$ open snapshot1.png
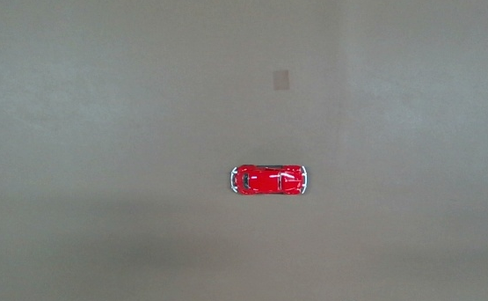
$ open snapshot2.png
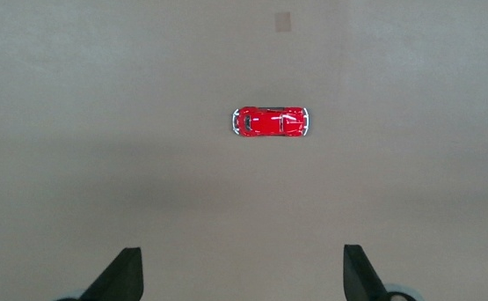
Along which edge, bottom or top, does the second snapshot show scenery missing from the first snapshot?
bottom
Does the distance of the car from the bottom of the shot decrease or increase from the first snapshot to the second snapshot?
increase
